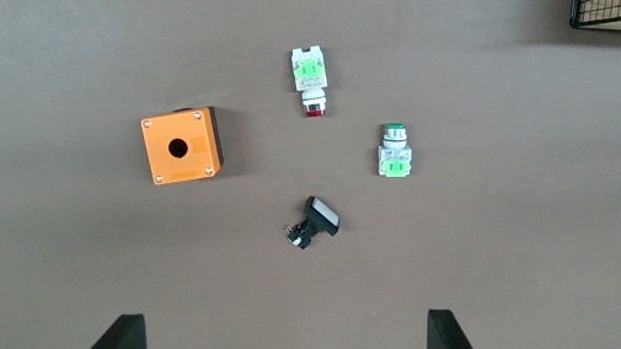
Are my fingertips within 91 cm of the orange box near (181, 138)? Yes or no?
Yes.
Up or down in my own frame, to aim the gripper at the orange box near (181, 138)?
Up.
